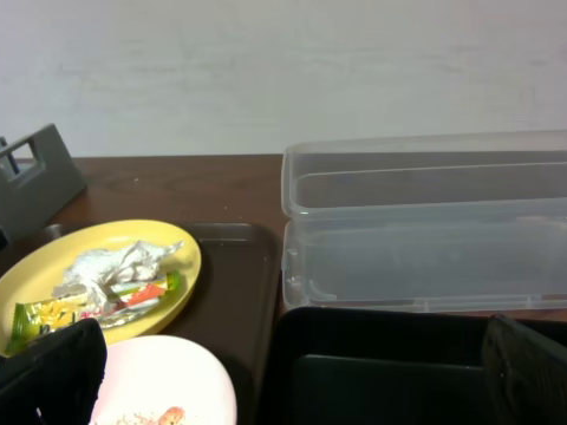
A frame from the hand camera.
(1) Straight-line distance, gripper fingertips to the black tray located at [366, 366]? Answer in centimeters. No need to be exact. Number only.
Solution: 20
(2) Relative to my fingertips, how far to the side is the plate located at [25, 285]? Answer in centimeters. No need to be exact.
Solution: left by 25
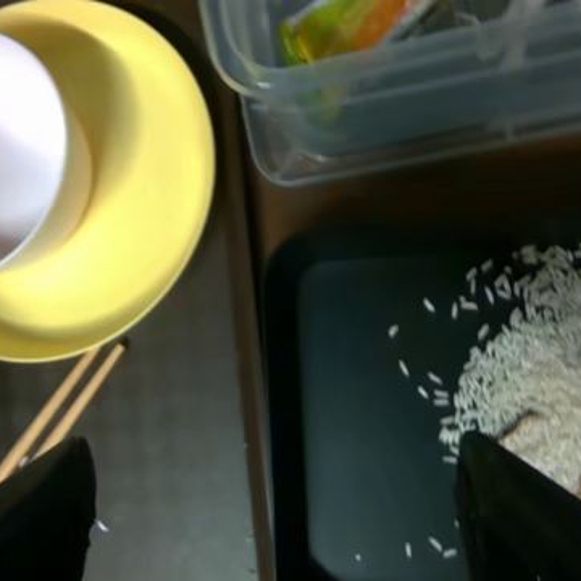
(3) Straight-line distance, gripper fingertips to the plate located at [41, 312]? Answer in centimeters. No need to be exact. Number only.
Solution: 21
(4) Relative to my fingertips, how far to the side is the black tray located at [363, 478]? Answer in centimeters. No need to be exact.
Solution: right by 4
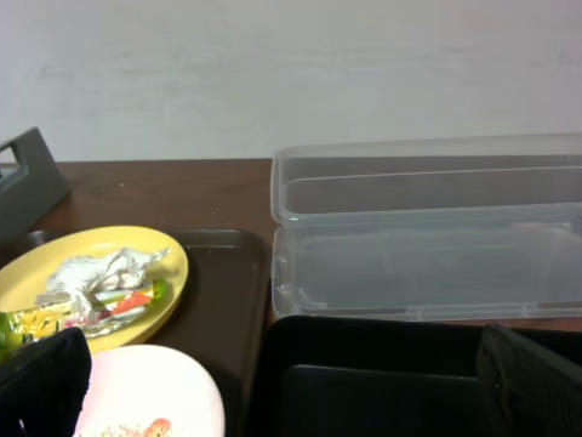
(5) Straight-line distance, gripper fingertips to the plate located at [7, 293]? Answer in centimeters. No need to be exact. Number only.
Solution: 36
(6) Relative to my fingertips, how far to the side is the black tray located at [358, 376]? Answer in centimeters. No need to be exact.
Solution: right by 6
